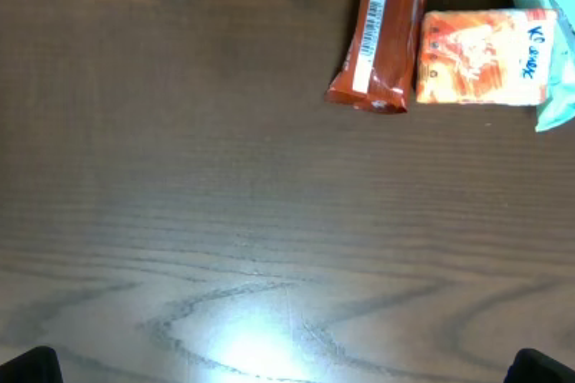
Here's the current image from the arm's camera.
Question: Which direction, right or left, gets the red-orange snack bar at <372, 82> over to the orange tissue pack at <486, 46>?
Answer: right

Question: Compared with 3 cm, is the orange tissue pack at <486, 46> wider?
Answer: yes

